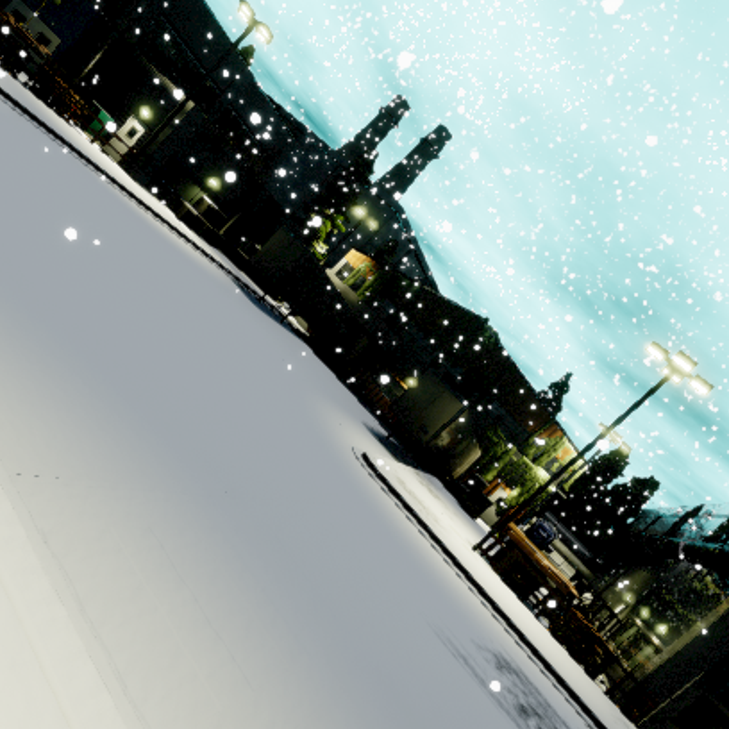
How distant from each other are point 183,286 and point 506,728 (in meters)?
14.6

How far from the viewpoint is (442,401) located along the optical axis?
90.0 ft

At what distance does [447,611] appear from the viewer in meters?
12.7

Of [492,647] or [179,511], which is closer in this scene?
[179,511]

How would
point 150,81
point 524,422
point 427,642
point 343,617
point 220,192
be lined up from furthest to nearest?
point 524,422
point 220,192
point 150,81
point 427,642
point 343,617

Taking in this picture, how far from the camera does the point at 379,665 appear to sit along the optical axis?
7513 millimetres

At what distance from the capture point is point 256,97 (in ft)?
136

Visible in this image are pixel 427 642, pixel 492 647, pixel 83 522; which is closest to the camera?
pixel 83 522

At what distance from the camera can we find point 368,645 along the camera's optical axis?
7742mm

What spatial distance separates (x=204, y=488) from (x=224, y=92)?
38486mm

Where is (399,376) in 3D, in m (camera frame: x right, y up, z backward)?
(2.49, -1.01, -44.37)

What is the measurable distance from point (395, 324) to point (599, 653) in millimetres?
28431

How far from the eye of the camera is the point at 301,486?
1112cm

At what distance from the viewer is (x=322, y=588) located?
799 centimetres

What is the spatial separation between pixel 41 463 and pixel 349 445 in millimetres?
15087

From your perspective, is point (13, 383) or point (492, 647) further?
point (492, 647)

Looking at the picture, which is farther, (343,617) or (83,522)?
(343,617)

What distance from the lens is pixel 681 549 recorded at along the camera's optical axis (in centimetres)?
2703

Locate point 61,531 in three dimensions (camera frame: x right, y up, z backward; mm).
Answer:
(-2516, -1392, -4441)

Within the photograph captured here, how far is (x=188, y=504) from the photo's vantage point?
666 cm

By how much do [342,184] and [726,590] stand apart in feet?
123

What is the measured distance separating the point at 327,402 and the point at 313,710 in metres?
18.6

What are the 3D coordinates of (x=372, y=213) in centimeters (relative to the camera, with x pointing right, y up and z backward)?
(61, 1695, -6636)
